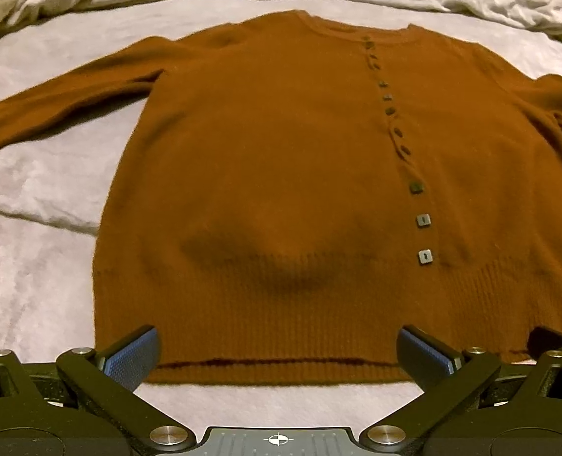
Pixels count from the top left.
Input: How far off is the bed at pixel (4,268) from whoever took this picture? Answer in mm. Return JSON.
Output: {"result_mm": 235}
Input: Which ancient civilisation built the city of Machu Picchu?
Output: The Inca civilisation
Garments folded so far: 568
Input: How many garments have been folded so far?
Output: So far, 568 garments have been folded.
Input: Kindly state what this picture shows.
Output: The picture shows a brownish-orange buttoned knit top laid flat on a pale, soft covering, with a gripper in the foreground.
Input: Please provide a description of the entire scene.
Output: A rust-brown knitted garment with long sleeves lies spread out on a pale, soft, slightly rumpled covering. A line of buttons runs down its front, and its lower edge is ribbed. The two dark jaws of a gripper are visible at the bottom of the view.
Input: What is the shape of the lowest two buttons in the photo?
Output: Square
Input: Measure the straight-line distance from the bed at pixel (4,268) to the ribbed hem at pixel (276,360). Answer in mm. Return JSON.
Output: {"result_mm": 227}
